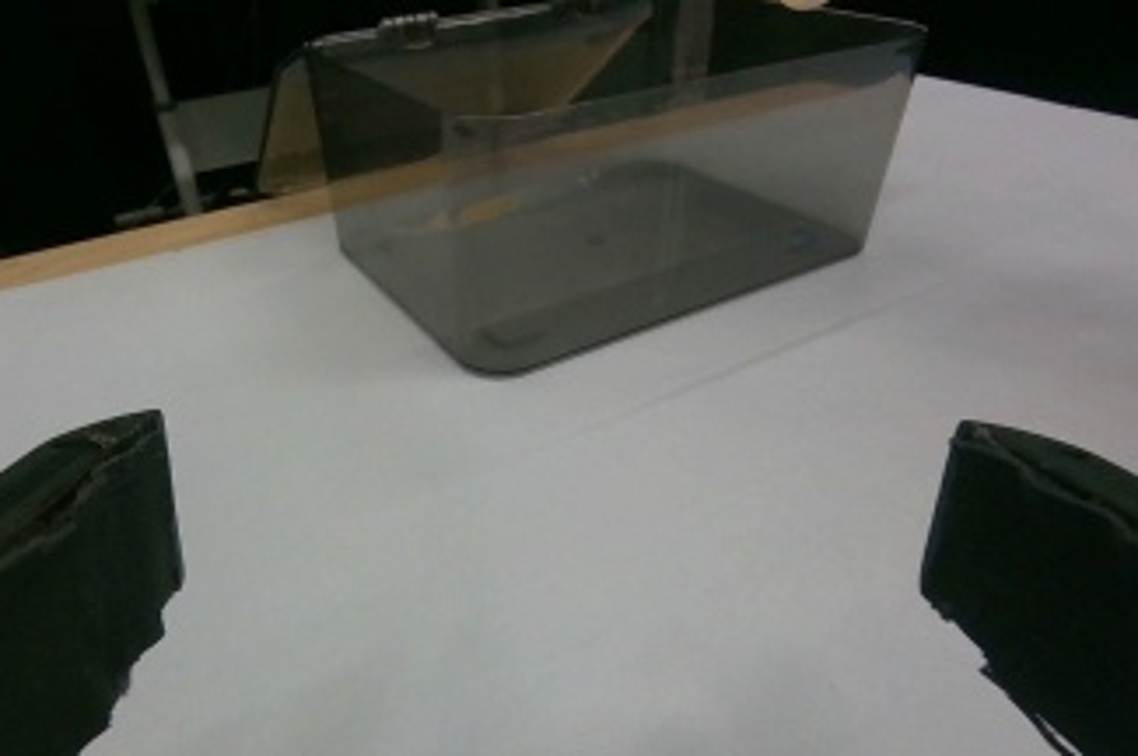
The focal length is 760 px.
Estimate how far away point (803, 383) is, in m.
0.29
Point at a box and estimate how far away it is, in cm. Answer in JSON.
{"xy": [614, 190], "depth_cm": 27.2}
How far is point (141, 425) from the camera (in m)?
0.08
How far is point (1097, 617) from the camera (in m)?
0.07
